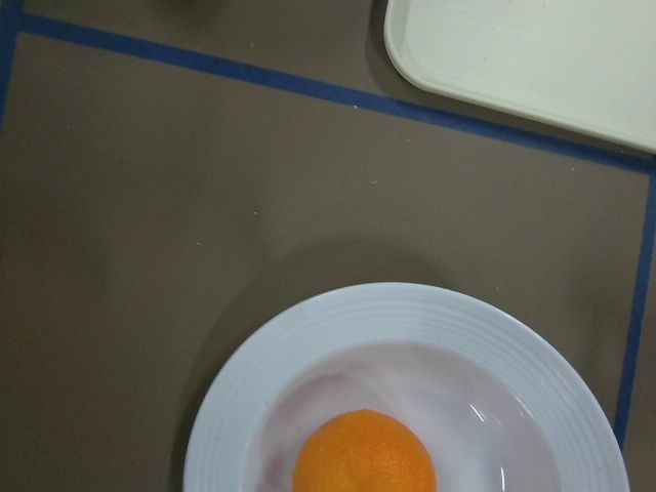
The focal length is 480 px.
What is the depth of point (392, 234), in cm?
28.9
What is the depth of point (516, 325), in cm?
26.4
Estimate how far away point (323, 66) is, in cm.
28.1
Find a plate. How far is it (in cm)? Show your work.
Position in the image: (504, 415)
Opposite edges: (210, 387), (586, 387)
Size in the image = 586 - 210 = 376 px
Actual size ≈ 21.0 cm
Distance = focal length · actual size / size in the image = 480 · 21.0 / 376 = 26.8 cm
